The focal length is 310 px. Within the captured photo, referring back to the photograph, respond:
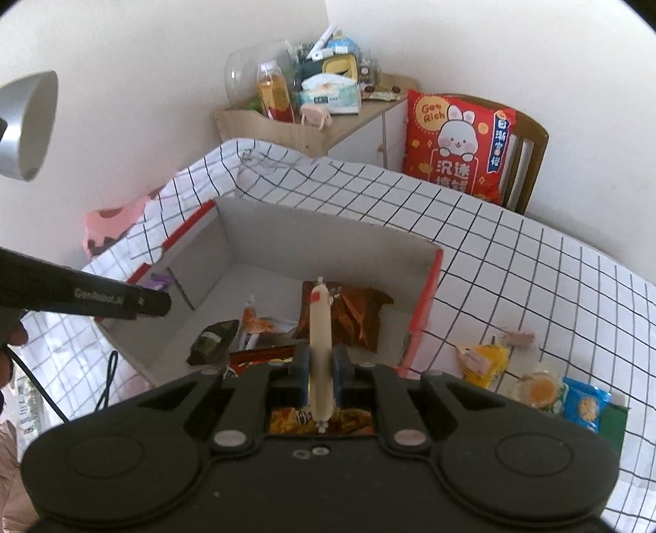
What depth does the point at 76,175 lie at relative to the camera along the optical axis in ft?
1.511

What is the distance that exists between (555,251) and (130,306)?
0.503m

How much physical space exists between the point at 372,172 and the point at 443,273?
26.4cm

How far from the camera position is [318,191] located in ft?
1.694

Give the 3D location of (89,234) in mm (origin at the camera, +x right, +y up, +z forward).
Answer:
(-473, 92, 484)

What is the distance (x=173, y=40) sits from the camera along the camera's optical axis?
0.488 meters

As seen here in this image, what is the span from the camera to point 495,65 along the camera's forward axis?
66.2 centimetres

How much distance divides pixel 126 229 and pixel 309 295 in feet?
1.486

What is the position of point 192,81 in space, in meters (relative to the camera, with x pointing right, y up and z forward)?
(-0.320, 0.489, 0.588)

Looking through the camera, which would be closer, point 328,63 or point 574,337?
point 574,337

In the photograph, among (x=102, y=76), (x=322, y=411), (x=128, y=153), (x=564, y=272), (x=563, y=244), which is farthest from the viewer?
(x=128, y=153)

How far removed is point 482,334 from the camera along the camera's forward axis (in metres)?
0.299

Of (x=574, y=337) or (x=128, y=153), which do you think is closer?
(x=574, y=337)

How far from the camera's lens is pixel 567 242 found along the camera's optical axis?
36.3 centimetres

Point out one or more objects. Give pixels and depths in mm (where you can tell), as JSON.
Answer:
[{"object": "wooden chair", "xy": [529, 152], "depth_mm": 736}, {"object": "cluttered cabinet", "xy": [311, 122]}, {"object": "rabbit-print red cushion", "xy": [460, 144], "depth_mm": 795}]

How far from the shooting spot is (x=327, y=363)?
0.391 ft

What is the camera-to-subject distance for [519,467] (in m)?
0.040

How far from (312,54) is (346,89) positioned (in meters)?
0.241
